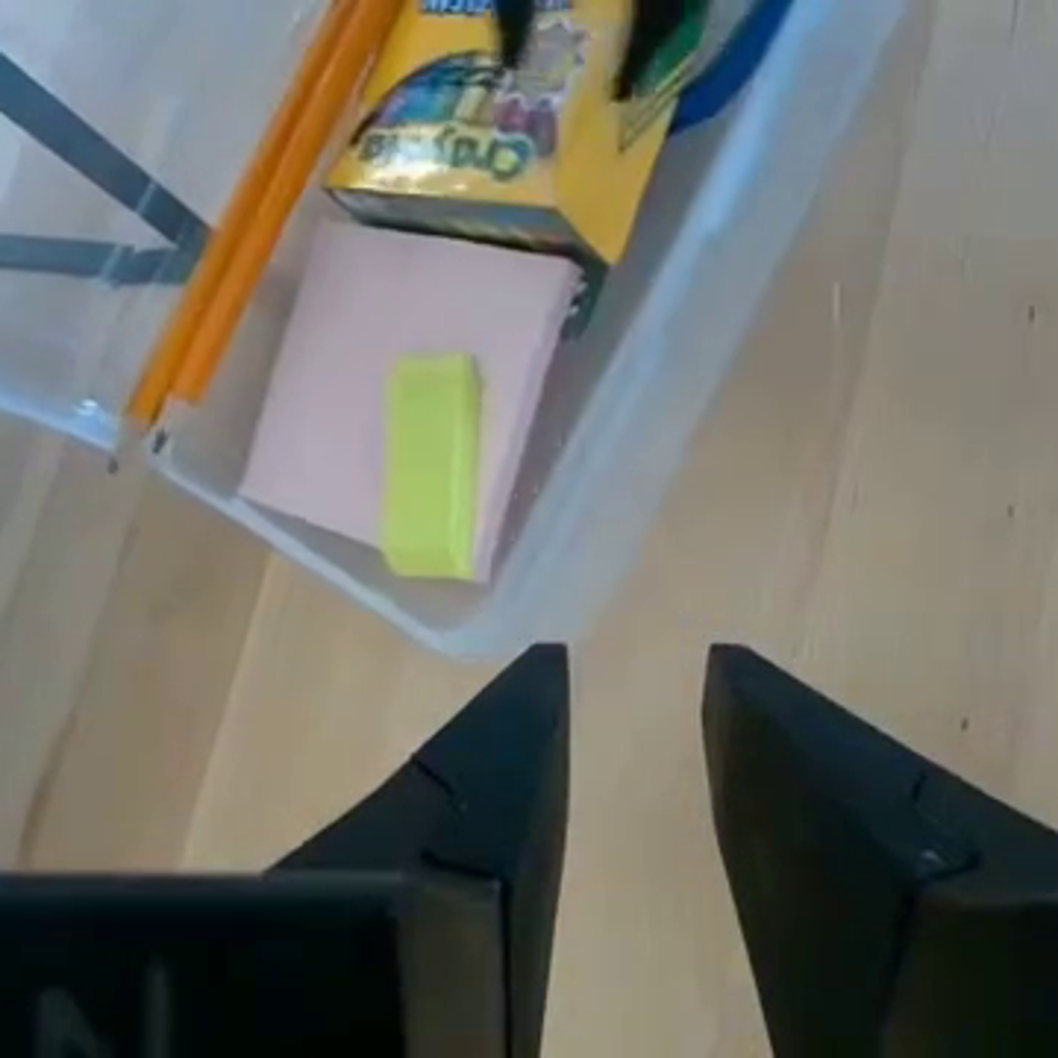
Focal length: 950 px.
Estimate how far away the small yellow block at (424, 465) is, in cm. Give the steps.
True size ≈ 2.3 cm
Endpoints: (385, 463), (479, 468)
Size in the image = √((479 - 385)² + (468 - 463)²) = 94 px
Distance = focal length × true size / size in the image = 950 × 2.3 / 94 = 23.2 cm
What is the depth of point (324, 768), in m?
0.235
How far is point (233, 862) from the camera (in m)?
0.235
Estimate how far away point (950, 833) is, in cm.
6.4
